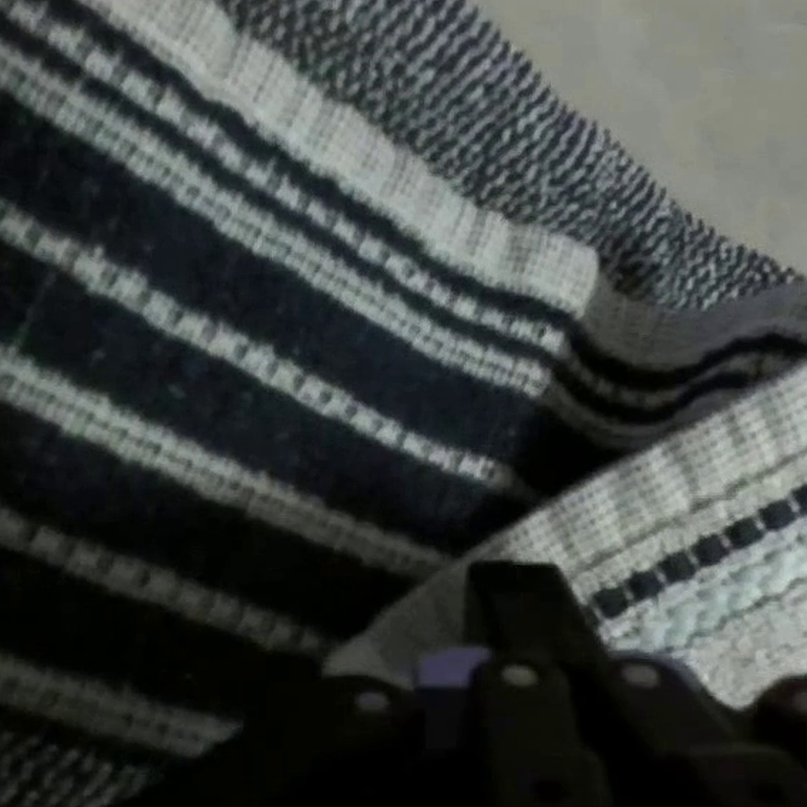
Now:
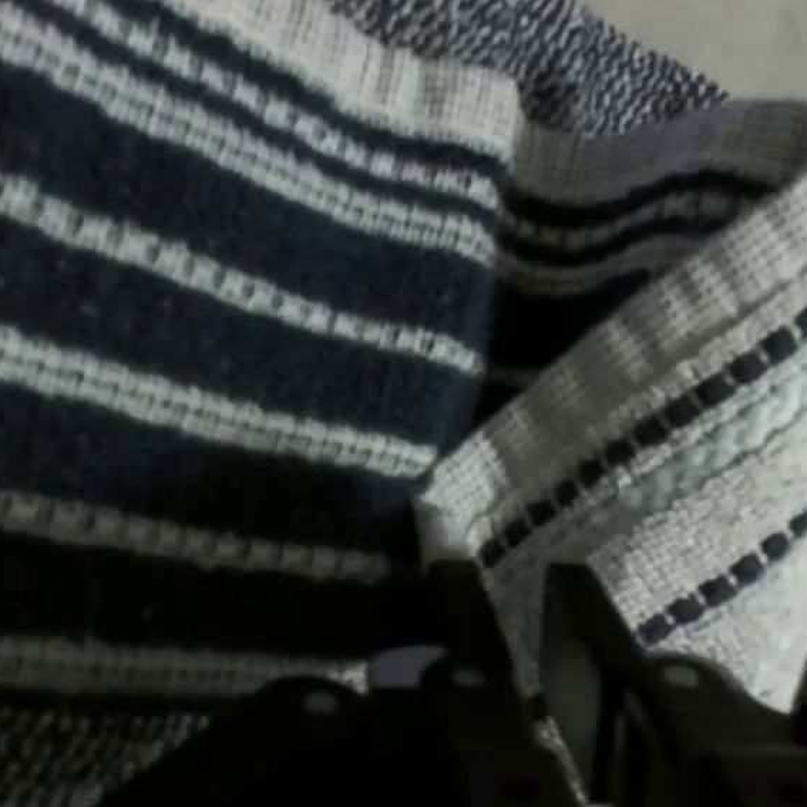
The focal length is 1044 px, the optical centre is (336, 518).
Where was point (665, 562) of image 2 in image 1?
out of view
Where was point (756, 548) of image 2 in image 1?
out of view
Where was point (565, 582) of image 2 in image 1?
moved
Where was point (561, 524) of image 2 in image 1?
hidden
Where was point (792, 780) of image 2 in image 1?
on the gripper
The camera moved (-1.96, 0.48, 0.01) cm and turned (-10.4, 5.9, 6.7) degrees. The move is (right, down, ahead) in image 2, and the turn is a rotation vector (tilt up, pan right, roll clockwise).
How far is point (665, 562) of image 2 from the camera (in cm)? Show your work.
Match in image 1: out of view, so can't triangulate
Estimated depth ≈ 16.7 cm
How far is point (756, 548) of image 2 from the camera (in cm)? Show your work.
Match in image 1: out of view, so can't triangulate
Estimated depth ≈ 16.8 cm
